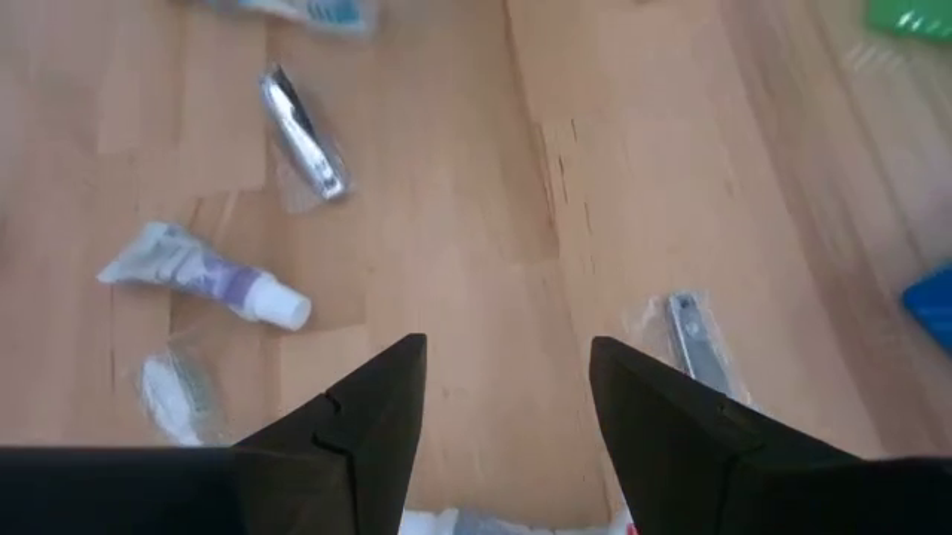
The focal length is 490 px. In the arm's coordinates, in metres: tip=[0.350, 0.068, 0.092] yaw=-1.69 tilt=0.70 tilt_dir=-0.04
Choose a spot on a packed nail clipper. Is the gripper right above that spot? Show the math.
Packed nail clipper: pixel (692, 342)
Going straight down, the gripper lands at: (514, 392)
Error right in the image ~ 0.074 m
Error up in the image ~ 0.019 m
Image right, in the arm's axes = (cos(yaw), sin(yaw)) = (cos(-1.69), sin(-1.69)) = (-0.119, -0.993)
Image up, in the arm's axes = (-sin(yaw), cos(yaw)) = (0.993, -0.119)
Move = error right * image right + error up * image up = 0.074 * (-0.119, -0.993) + 0.019 * (0.993, -0.119) = (0.010, -0.076) m
Goal = tip + move = (0.350, 0.068) + (0.010, -0.076) = (0.360, -0.008) m
Distance to move = sqrt(0.010**2 + (-0.076)**2) = 0.077 m
Lined up (within 0.02 m)? 0.077 >= 0.02, so no
